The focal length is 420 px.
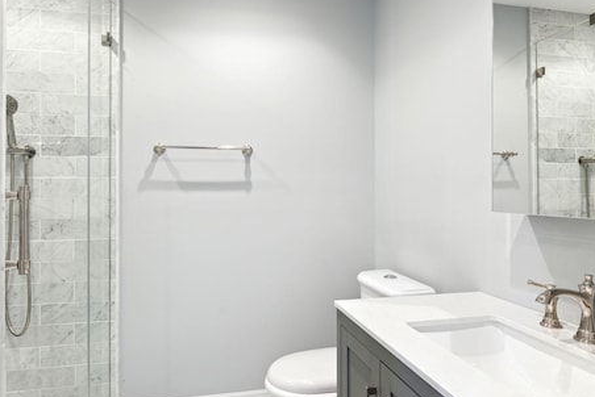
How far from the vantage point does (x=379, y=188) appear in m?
2.49

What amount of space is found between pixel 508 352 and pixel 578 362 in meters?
0.24

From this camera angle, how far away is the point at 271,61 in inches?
93.8

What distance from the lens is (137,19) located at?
2.19 metres

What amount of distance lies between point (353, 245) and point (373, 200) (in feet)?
0.98

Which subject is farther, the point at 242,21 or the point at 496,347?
the point at 242,21

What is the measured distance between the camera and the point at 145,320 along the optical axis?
7.24 ft

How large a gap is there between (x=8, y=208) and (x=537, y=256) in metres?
1.71

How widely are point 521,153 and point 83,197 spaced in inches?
67.5

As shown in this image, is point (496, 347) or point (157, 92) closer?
point (496, 347)

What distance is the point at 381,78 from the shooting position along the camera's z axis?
97.1 inches

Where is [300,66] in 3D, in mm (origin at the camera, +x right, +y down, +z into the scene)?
(16, -768, 2425)

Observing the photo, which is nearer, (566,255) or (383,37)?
(566,255)

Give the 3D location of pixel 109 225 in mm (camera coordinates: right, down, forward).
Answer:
(-973, 139, 2126)

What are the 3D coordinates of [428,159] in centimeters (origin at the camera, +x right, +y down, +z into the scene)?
(62, -18, 201)

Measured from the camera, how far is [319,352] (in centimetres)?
206

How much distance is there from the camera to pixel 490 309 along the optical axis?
1429 millimetres

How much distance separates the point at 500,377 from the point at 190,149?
1.75 metres

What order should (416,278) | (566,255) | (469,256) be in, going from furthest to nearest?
(416,278) → (469,256) → (566,255)

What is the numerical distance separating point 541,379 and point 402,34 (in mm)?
1749

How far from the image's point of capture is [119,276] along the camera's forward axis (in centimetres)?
215

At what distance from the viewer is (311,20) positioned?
2.44 metres

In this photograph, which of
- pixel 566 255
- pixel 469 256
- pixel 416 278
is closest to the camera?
pixel 566 255
